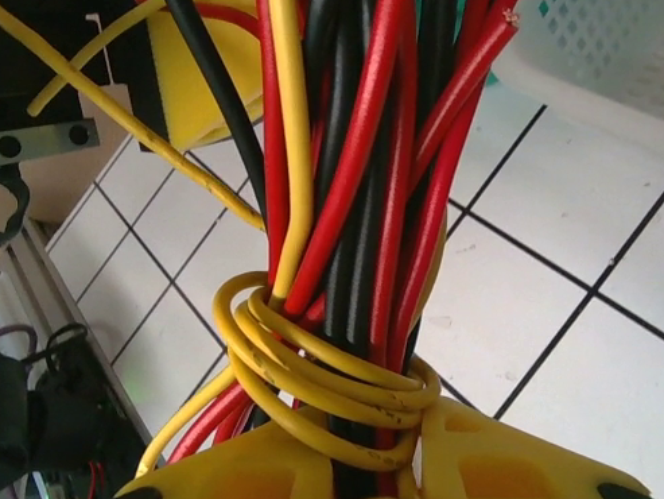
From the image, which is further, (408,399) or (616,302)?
(616,302)

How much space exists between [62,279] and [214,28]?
54.3 cm

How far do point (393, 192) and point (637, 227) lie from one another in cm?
29.0

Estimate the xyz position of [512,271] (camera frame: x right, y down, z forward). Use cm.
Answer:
(11.6, 1.4, 33.6)

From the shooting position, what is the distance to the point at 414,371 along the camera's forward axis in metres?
0.089

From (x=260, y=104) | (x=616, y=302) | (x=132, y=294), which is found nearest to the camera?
(x=260, y=104)

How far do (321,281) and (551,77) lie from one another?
22.0 centimetres

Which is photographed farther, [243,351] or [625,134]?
[625,134]

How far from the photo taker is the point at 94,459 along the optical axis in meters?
0.460

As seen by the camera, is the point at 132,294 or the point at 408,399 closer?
the point at 408,399

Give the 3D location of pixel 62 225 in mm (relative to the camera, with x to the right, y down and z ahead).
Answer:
(-312, -28, 631)

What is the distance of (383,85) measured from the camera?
6.5cm

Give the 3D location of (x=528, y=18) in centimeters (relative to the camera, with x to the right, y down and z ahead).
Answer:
(10.6, -12.4, 27.5)

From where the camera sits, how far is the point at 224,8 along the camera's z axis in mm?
128

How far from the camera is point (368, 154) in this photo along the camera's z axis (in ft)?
0.225

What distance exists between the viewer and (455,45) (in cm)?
7.3

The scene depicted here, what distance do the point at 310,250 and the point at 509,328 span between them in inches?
11.00

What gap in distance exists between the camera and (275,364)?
2.93 inches

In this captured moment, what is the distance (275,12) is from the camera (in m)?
0.064

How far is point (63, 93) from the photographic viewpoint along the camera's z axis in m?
0.158

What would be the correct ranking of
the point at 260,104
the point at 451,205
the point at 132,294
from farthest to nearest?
the point at 132,294, the point at 451,205, the point at 260,104

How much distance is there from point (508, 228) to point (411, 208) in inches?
11.35

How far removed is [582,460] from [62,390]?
53.1 centimetres
